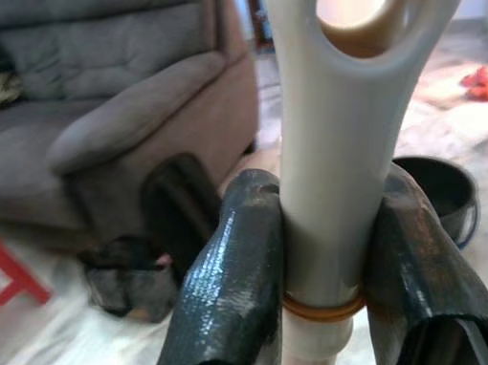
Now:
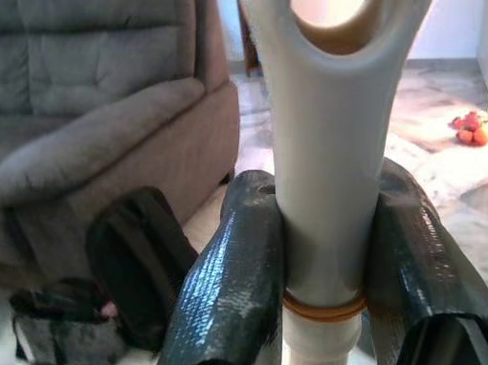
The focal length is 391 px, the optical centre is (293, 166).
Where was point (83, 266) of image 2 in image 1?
[138, 222]
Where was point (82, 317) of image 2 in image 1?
[142, 268]
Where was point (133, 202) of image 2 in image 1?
[176, 164]
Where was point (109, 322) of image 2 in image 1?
[164, 271]
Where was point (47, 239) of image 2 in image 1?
[103, 202]
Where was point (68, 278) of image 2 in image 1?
[124, 236]
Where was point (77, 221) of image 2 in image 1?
[131, 182]
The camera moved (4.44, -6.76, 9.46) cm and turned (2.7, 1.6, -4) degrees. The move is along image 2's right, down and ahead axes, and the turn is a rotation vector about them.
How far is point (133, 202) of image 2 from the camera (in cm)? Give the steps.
In image 1: (176, 164)
Lens distortion: small
Without the rotation = (176, 164) rotated by (-2.7, -1.6, 4) degrees = (164, 174)
Parallax in x = 164 - 133 = 31 px
Pixels from centre = 164 - 293 = -129 px
Depth = (focal length · move right - pixels from centre · move ahead) / parallax = (391 · 4.44 - (-129) · 9.46) / 31 = (1736.04 - (-1220.34)) / 31 = 2956.38 / 31 = 95.4 cm
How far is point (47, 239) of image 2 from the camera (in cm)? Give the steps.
In image 1: (103, 202)
Lens distortion: small
Without the rotation = (103, 202) rotated by (-2.7, -1.6, 4) degrees = (86, 207)
Parallax in x = 86 - 47 = 39 px
Pixels from centre = 86 - 293 = -207 px
Depth = (focal length · move right - pixels from centre · move ahead) / parallax = (391 · 4.44 - (-207) · 9.46) / 39 = (1736.04 - (-1958.22)) / 39 = 3694.26 / 39 = 94.7 cm
